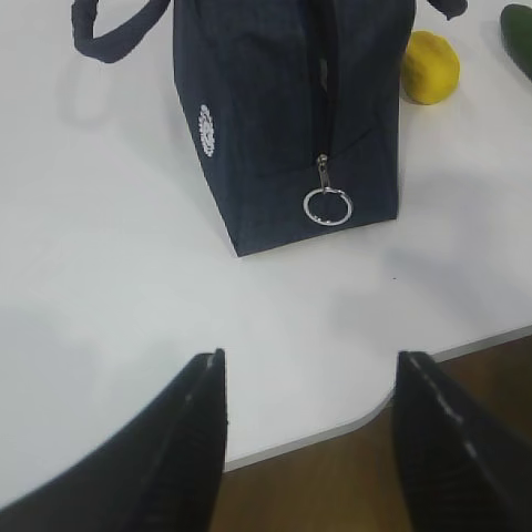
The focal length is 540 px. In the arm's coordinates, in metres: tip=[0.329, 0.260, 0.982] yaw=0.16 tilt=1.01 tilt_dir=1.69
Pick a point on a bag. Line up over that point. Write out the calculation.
Bag: pixel (285, 115)
Going straight down, the gripper lands: below the picture
Offset right in the picture ≈ -0.009 m
Offset up in the picture ≈ 0.180 m
Picture right, in the arm's axes = (cos(yaw), sin(yaw)) = (cos(0.16), sin(0.16)) = (0.987, 0.159)
Picture up, in the arm's axes = (-sin(yaw), cos(yaw)) = (-0.159, 0.987)
Move = offset right * picture right + offset up * picture up = -0.009 * (0.987, 0.159) + 0.180 * (-0.159, 0.987) = (-0.038, 0.176) m
New position = tip + move = (0.329, 0.260) + (-0.038, 0.176) = (0.291, 0.436) m
Distance to move = sqrt((-0.038)^2 + 0.176^2) = 0.180 m
Lined up already (within 0.02 m)? 0.180 >= 0.02, so no
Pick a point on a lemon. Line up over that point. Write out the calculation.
Lemon: pixel (432, 68)
Going straight down, the gripper lands: below the picture
Offset right in the picture ≈ 0.101 m
Offset up in the picture ≈ 0.317 m
Picture right, in the arm's axes = (cos(yaw), sin(yaw)) = (cos(0.16), sin(0.16)) = (0.987, 0.159)
Picture up, in the arm's axes = (-sin(yaw), cos(yaw)) = (-0.159, 0.987)
Move = offset right * picture right + offset up * picture up = 0.101 * (0.987, 0.159) + 0.317 * (-0.159, 0.987) = (0.049, 0.329) m
New position = tip + move = (0.329, 0.260) + (0.049, 0.329) = (0.378, 0.589) m
Distance to move = sqrt(0.049^2 + 0.329^2) = 0.333 m
Lined up already (within 0.02 m)? 0.333 >= 0.02, so no
